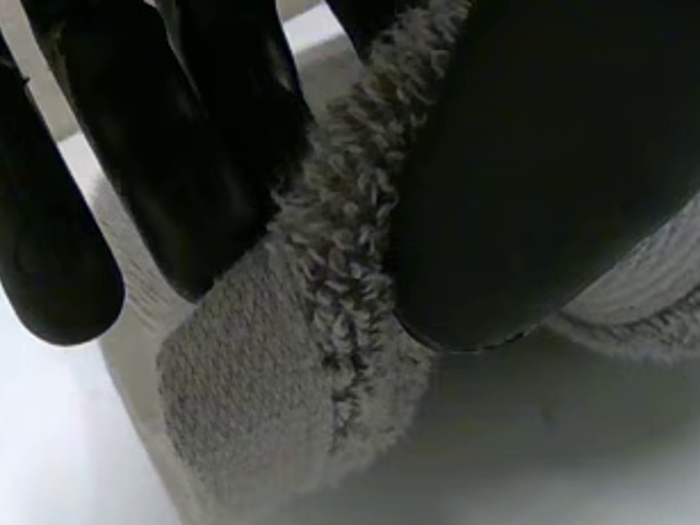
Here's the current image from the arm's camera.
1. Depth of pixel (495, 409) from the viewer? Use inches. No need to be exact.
From the lens, pixel (495, 409) is about 9 in away.
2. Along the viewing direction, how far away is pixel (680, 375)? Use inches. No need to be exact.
The depth of pixel (680, 375) is 8 in.
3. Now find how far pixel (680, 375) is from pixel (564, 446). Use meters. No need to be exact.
In the real scene, pixel (564, 446) and pixel (680, 375) are separated by 0.03 m, point to point.
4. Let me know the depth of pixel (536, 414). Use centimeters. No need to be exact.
Relative to the camera, pixel (536, 414) sits at a depth of 21 cm.
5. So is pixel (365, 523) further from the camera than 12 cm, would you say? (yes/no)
yes
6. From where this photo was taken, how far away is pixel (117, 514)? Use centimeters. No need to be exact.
In camera coordinates, pixel (117, 514) has a depth of 24 cm.
